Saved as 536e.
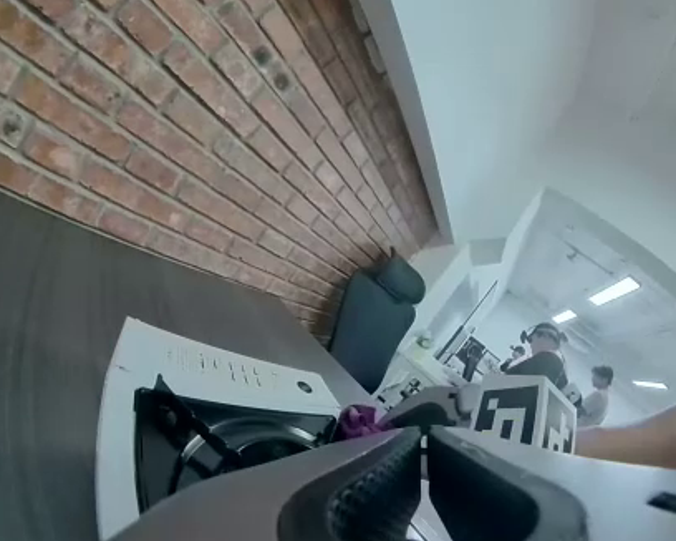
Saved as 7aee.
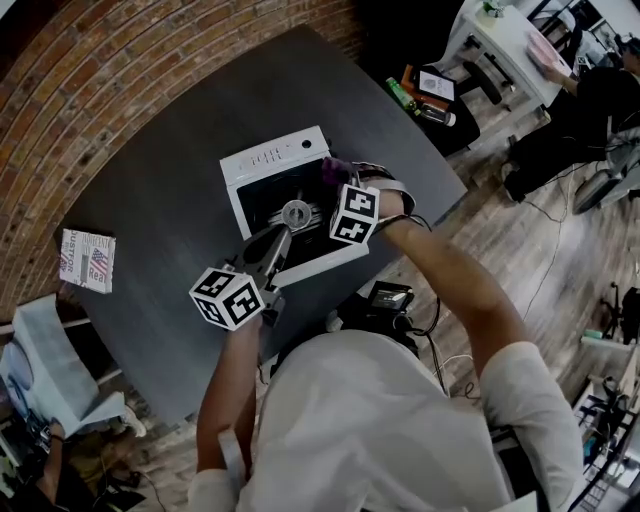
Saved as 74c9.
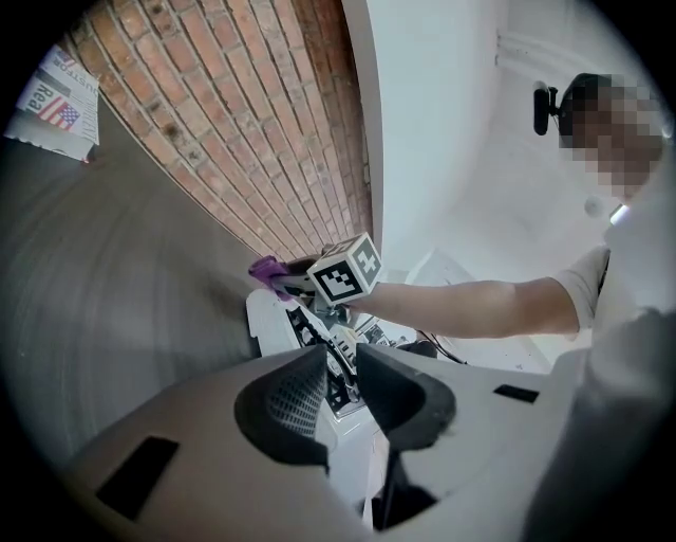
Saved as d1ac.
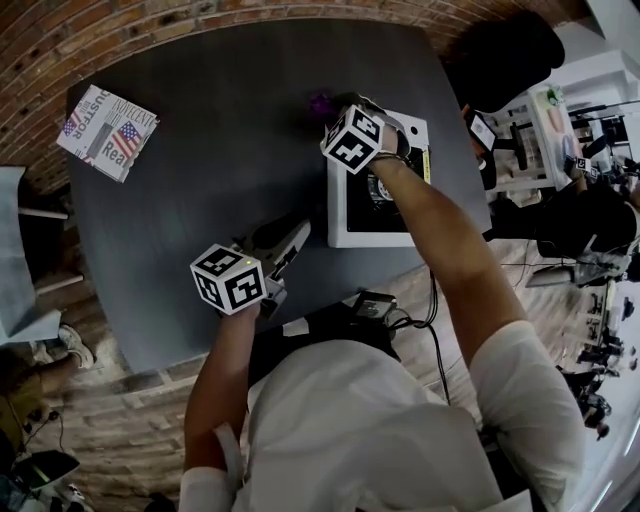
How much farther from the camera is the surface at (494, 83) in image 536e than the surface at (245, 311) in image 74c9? 14.7 inches
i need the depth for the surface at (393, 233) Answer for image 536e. 43.6 inches
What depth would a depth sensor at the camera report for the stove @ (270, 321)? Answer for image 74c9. 10.6 inches
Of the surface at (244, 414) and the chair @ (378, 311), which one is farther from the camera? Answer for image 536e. the chair @ (378, 311)
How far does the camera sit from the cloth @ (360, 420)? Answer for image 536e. 9.7 inches
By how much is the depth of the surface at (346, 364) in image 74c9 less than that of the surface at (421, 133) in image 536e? 12.5 inches
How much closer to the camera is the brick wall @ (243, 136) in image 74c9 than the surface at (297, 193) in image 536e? 13.7 inches
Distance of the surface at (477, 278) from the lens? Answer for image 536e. 76.7 inches
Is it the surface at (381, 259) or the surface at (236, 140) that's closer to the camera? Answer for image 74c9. the surface at (236, 140)
